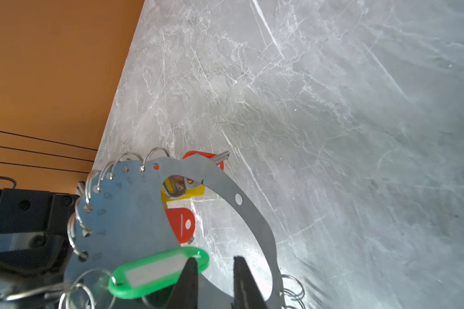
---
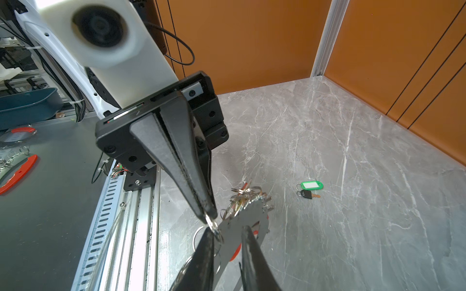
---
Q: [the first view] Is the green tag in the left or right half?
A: left
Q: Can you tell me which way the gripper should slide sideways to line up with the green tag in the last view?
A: right
